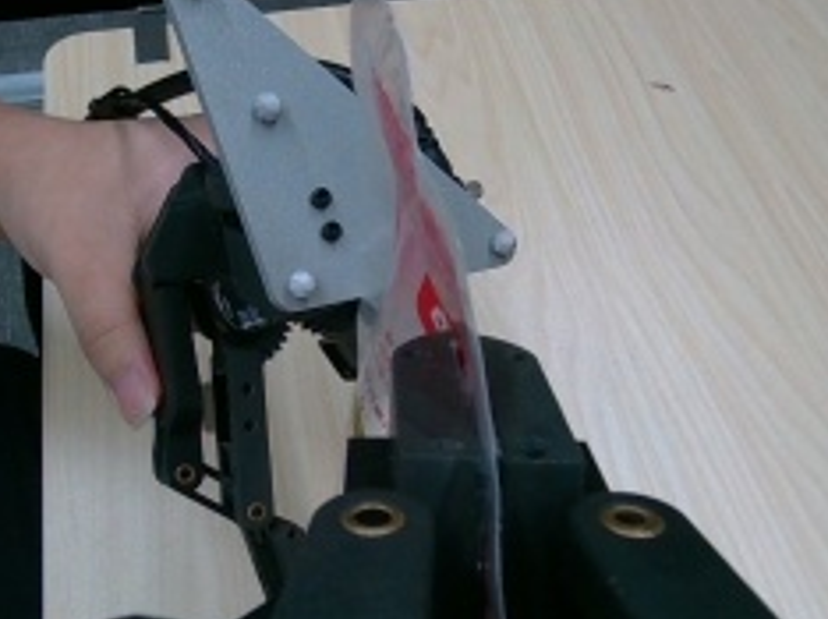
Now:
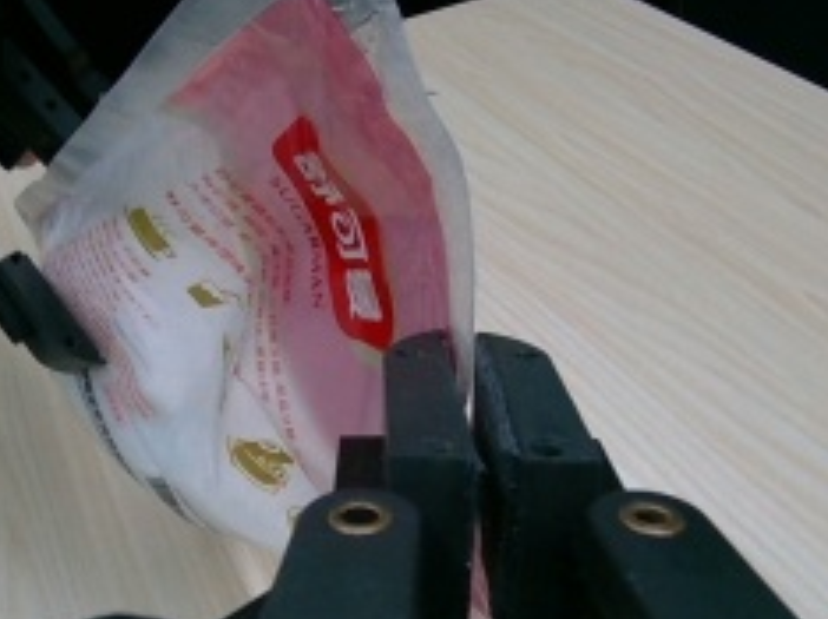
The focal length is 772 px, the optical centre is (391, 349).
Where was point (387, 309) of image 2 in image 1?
hidden
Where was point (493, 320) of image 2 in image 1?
[655, 389]
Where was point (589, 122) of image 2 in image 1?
[819, 176]
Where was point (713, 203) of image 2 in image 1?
out of view
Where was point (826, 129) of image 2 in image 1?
out of view
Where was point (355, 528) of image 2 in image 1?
on the gripper
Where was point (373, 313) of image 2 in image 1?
hidden
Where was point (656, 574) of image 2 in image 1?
on the gripper
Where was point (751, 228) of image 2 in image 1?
out of view
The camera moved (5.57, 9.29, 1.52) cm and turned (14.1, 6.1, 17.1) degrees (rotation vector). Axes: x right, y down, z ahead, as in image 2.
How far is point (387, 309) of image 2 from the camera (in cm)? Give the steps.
Match in image 1: hidden, so can't triangulate
Depth by eye ≈ 13.5 cm
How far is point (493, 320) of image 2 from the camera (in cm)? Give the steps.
Match in image 1: (655, 389)
Lens distortion: small
Corrected for the turn = (655, 389) rotated by (-14.1, -6.1, -17.1) degrees = (602, 510)
Disparity in y = 510 − 320 = 190 px
Pixels from centre = 510 − 349 = 161 px
Depth = (focal length × move down − pixels from centre × move ahead) / disparity = (772 × 9.29 − 161 × 1.52) / 190 = (7171.88 − 244.72) / 190 = 6927.16 / 190 = 36.5 cm
